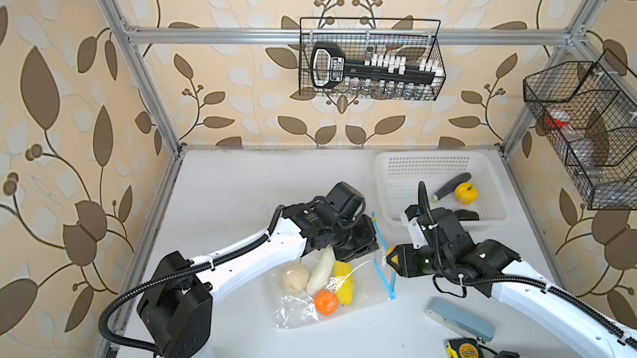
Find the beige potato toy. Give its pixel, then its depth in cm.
(296, 280), 87.1 cm
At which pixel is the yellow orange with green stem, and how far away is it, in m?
(466, 193), 1.028 m
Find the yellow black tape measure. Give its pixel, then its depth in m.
(465, 353), 0.782 m
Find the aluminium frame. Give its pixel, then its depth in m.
(573, 38), 0.911 m
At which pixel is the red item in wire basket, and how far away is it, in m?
(556, 119), 0.824 m
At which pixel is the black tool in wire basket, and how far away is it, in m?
(331, 66), 0.855 m
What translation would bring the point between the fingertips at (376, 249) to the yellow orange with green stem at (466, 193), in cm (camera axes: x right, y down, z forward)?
30.3, -12.0, 23.0
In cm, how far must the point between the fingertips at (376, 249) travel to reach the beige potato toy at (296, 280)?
22.3
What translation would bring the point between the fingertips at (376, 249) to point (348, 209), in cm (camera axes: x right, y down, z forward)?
-7.8, -10.2, -15.4
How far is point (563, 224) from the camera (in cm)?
98.7
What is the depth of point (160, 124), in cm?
116.8
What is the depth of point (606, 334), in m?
0.439
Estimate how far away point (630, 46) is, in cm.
78.2
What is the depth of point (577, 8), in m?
0.893
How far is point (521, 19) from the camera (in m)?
0.914
